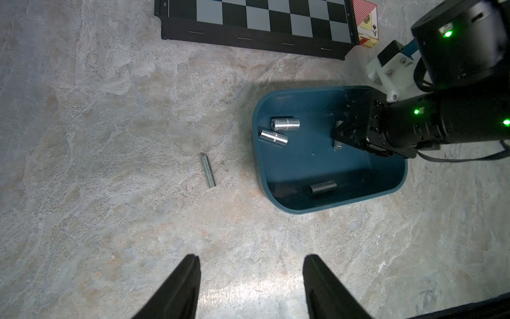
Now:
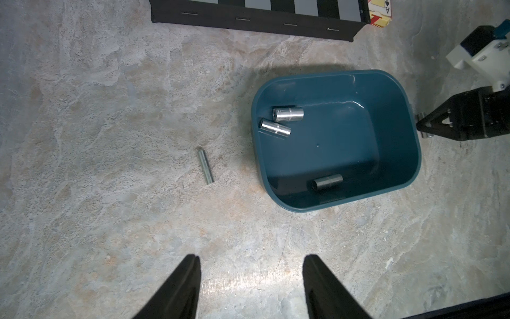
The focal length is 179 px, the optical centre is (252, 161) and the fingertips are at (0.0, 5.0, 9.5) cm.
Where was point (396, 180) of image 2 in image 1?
[386, 186]
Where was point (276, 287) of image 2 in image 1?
[273, 289]
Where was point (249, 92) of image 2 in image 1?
[250, 103]
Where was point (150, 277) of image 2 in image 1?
[153, 277]
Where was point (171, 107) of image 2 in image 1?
[177, 115]
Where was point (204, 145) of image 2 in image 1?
[207, 151]
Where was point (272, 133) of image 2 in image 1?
[271, 141]
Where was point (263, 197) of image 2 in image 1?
[261, 201]
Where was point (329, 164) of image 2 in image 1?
[323, 171]
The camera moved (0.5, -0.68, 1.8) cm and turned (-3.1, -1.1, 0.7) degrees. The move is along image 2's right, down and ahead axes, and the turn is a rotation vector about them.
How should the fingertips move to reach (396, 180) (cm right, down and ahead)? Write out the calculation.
In image 1: (386, 186)
Lens distortion: small
Without the rotation = (386, 186) rotated by (3.1, 1.1, -0.7) degrees = (391, 175)
Parallax in x = 391 - 396 = -5 px, too small to triangulate
Estimated depth: about 25.9 cm
Right of the camera: about 21.1 cm
Down from the camera: about 2.6 cm
From the fingertips = (right, down, depth) - fingertips = (21.1, 2.6, 25.9) - (0.0, 5.0, 9.5) = (21.1, -2.4, 16.4) cm
If I closed now, would that point be between the fingertips? no
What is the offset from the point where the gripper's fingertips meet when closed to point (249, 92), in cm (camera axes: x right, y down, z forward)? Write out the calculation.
In image 1: (250, 103)
Lens distortion: small
Without the rotation = (250, 103) rotated by (3.1, 1.1, -0.7) degrees = (253, 92)
Parallax in x = 253 - 249 = 4 px, too small to triangulate
Estimated depth: about 29.0 cm
Right of the camera: about -0.4 cm
Down from the camera: about -10.5 cm
From the fingertips = (right, down, depth) - fingertips = (-0.4, -10.5, 29.0) - (0.0, 5.0, 9.5) = (-0.4, -15.5, 19.5) cm
If I closed now, would that point be between the fingertips? no
